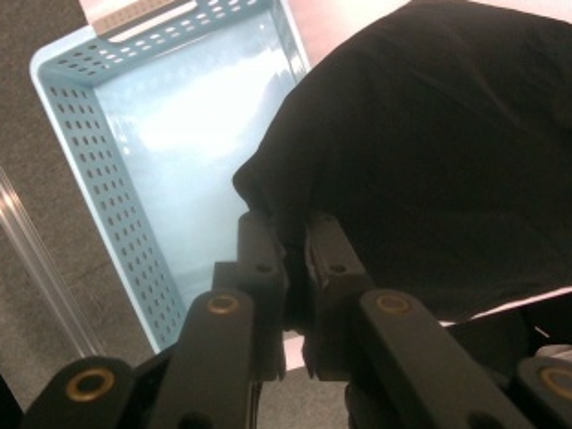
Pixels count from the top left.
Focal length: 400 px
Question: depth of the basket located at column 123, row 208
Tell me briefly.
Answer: 36.6 centimetres.

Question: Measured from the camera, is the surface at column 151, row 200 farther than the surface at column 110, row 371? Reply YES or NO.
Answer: YES

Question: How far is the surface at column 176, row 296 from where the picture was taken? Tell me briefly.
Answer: About 41.6 centimetres from the camera.

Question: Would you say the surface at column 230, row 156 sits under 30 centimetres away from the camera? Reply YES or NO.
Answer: NO

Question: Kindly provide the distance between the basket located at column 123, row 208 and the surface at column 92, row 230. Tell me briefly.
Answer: Around 81.2 centimetres, point to point.

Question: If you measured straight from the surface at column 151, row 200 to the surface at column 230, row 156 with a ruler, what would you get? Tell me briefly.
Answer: About 9.4 centimetres, straight-line.

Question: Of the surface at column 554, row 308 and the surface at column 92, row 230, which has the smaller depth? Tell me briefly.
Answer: Going with the surface at column 554, row 308.

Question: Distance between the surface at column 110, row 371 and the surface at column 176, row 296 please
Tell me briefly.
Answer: ~37.8 centimetres

